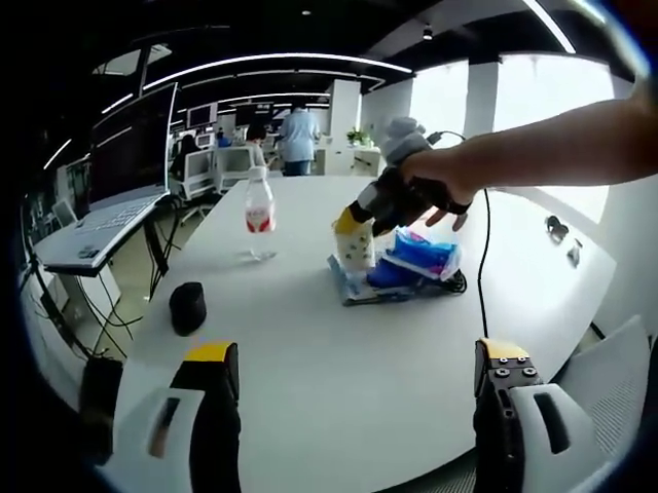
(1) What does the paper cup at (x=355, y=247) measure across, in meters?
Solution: To fit around the paper cup at (x=355, y=247), the fingers should spread 0.055 meters.
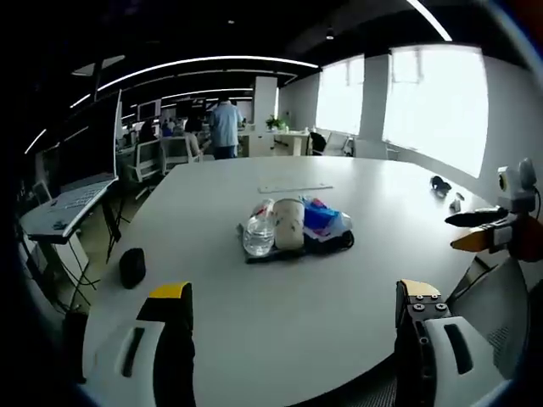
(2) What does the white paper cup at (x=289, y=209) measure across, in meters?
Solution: To fit around the white paper cup at (x=289, y=209), the fingers should spread 0.052 meters.
